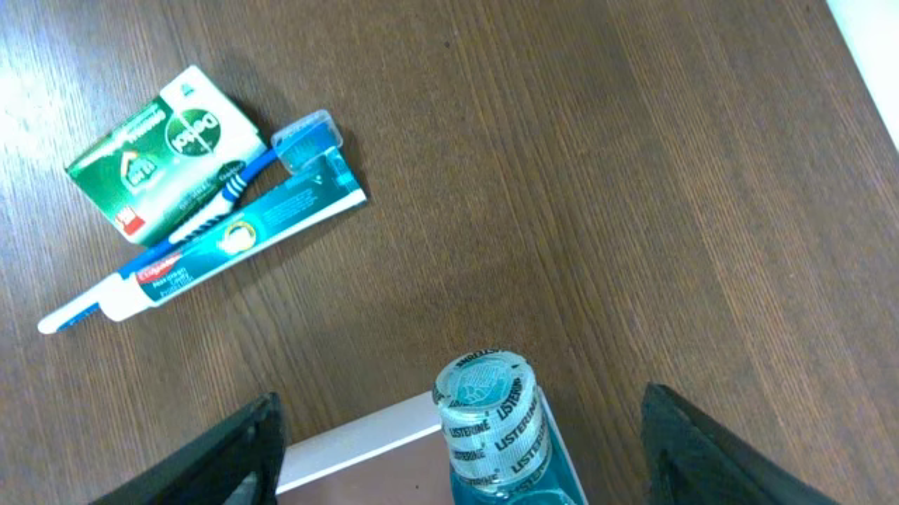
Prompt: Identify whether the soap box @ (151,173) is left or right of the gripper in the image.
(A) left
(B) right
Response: A

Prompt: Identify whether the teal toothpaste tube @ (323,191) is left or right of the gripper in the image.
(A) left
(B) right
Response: A

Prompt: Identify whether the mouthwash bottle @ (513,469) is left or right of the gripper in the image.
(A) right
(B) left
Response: A

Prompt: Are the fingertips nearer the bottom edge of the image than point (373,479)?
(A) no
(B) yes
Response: A

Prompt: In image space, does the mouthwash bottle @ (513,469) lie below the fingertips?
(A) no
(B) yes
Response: B

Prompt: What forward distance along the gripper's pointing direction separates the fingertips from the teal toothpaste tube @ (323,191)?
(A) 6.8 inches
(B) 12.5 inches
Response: A

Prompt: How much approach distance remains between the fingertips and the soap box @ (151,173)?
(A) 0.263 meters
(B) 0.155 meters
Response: B

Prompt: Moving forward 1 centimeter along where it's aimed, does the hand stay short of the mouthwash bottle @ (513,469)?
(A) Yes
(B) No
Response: A

